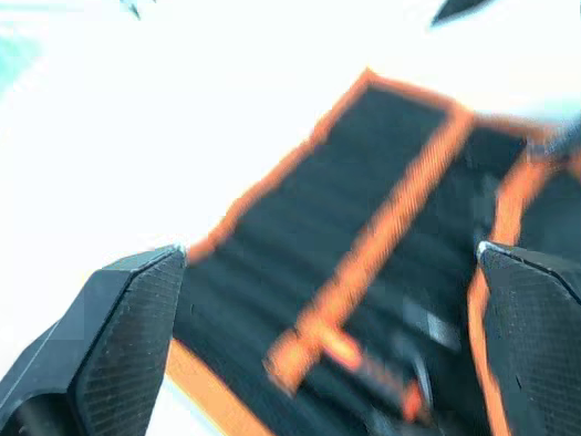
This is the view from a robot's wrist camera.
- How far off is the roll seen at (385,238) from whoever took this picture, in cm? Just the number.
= 19.4
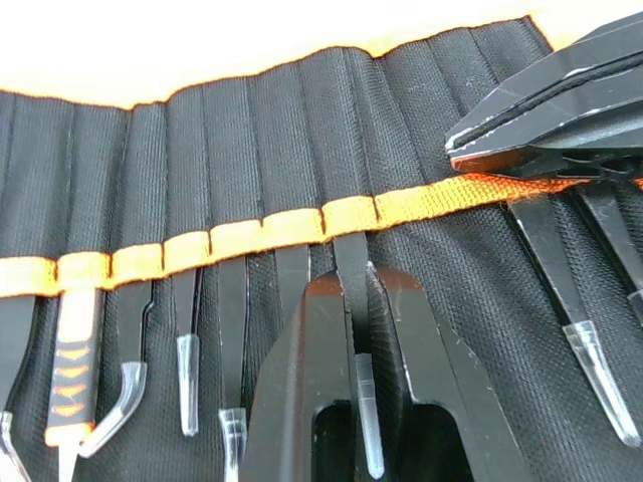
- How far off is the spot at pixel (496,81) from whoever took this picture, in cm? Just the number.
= 12.1
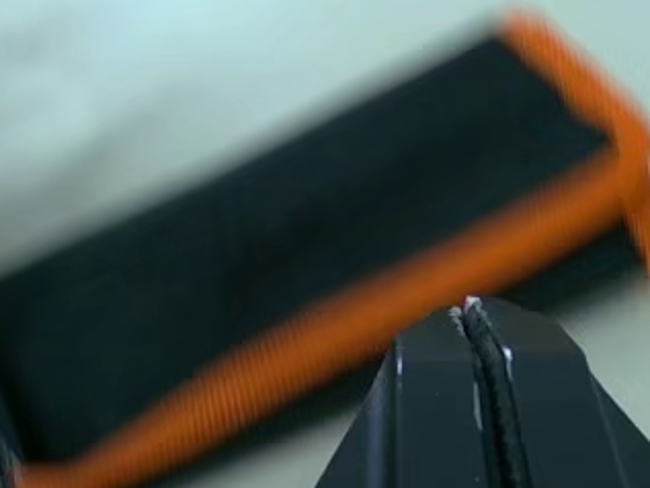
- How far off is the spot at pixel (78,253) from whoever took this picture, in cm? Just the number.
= 20.4
